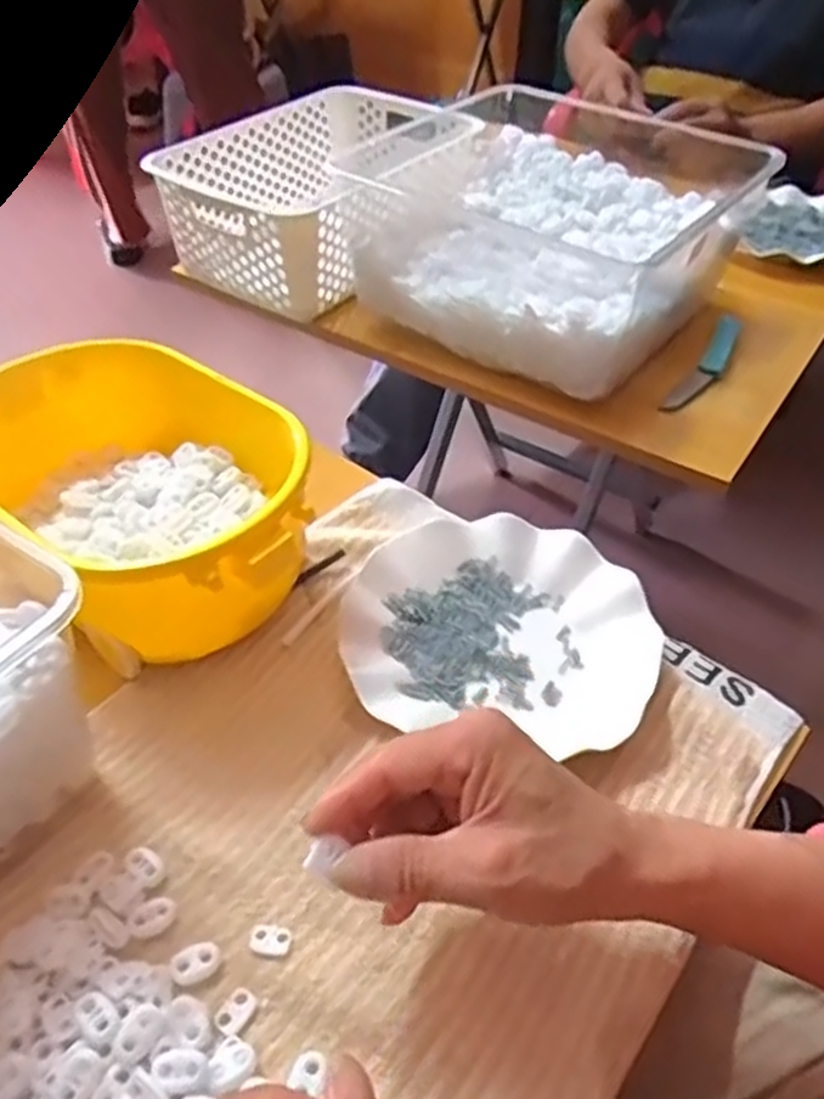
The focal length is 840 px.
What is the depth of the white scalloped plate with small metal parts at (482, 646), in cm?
50.6
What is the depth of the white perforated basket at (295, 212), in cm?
87.7
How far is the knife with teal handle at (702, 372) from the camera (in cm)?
75.2
